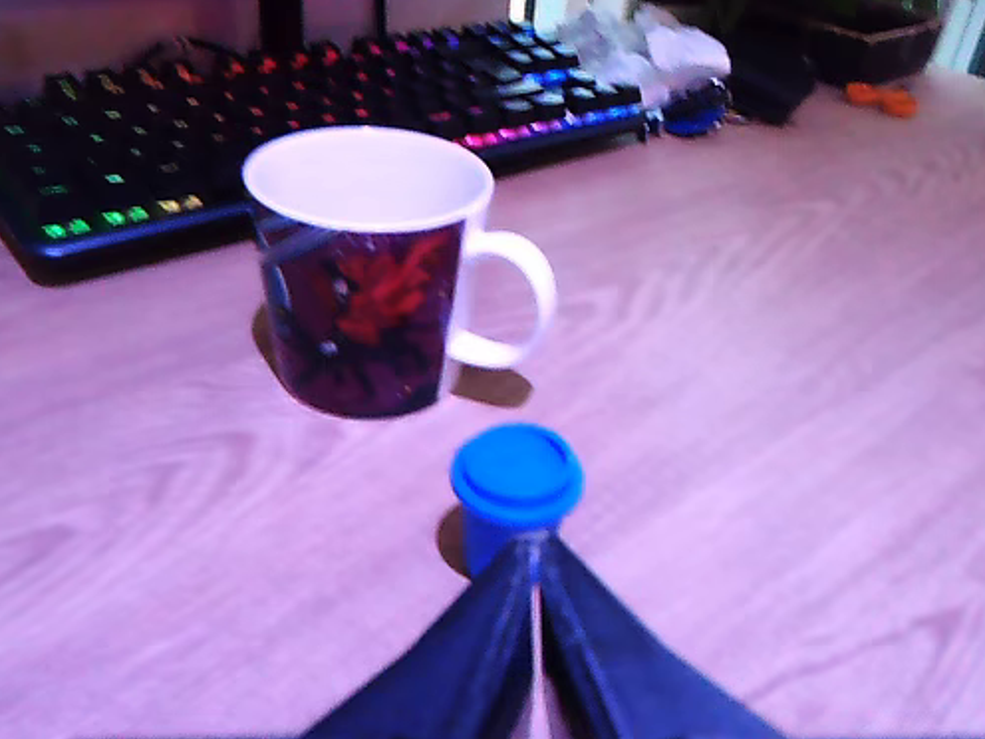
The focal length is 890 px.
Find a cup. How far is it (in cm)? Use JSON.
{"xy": [376, 279], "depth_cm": 28.1}
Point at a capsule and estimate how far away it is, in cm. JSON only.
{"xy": [519, 481], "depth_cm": 24.1}
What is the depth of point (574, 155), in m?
0.538
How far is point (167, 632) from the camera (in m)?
0.240
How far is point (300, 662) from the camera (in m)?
0.236
